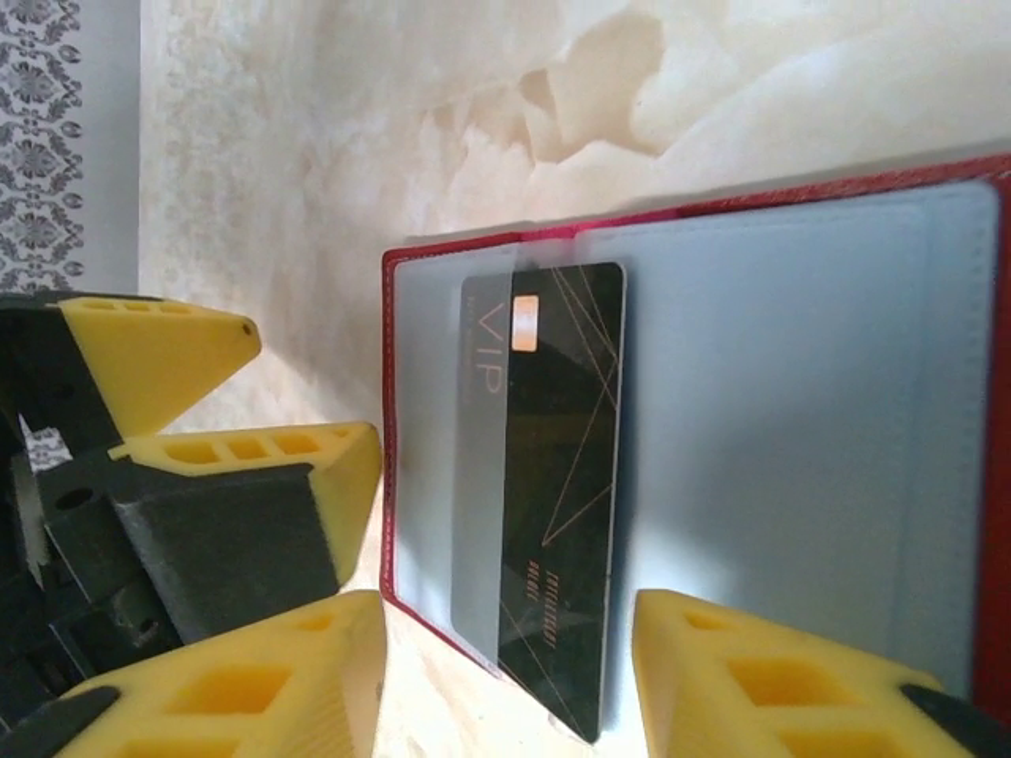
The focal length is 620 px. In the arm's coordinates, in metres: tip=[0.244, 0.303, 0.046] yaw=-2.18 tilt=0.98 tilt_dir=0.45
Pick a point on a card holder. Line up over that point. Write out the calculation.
Card holder: pixel (790, 411)
Going straight down, the gripper lands at: (653, 574)
Gap right in the picture ≈ 0.026 m
Gap up in the picture ≈ 0.031 m
Picture right, in the arm's axes = (cos(yaw), sin(yaw)) = (cos(-2.18), sin(-2.18)) = (-0.572, -0.820)
Picture up, in the arm's axes = (-sin(yaw), cos(yaw)) = (0.820, -0.572)
Move = gap right * picture right + gap up * picture up = 0.026 * (-0.572, -0.820) + 0.031 * (0.820, -0.572) = (0.011, -0.039) m
New position = tip + move = (0.244, 0.303) + (0.011, -0.039) = (0.255, 0.264) m
Length of the move = sqrt(0.011^2 + (-0.039)^2) = 0.041 m
Lined up before the move (within 0.02 m)? 0.041 >= 0.02, so no
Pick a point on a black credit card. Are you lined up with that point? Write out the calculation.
Black credit card: pixel (561, 474)
Going straight down, the gripper lands at: (653, 574)
Gap right in the picture ≈ -0.021 m
Gap up in the picture ≈ 0.016 m
Picture right, in the arm's axes = (cos(yaw), sin(yaw)) = (cos(-2.18), sin(-2.18)) = (-0.572, -0.820)
Picture up, in the arm's axes = (-sin(yaw), cos(yaw)) = (0.820, -0.572)
Move = gap right * picture right + gap up * picture up = -0.021 * (-0.572, -0.820) + 0.016 * (0.820, -0.572) = (0.025, 0.008) m
New position = tip + move = (0.244, 0.303) + (0.025, 0.008) = (0.269, 0.311) m
Length of the move = sqrt(0.025^2 + 0.008^2) = 0.026 m
Lined up (within 0.02 m)? 0.026 >= 0.02, so no
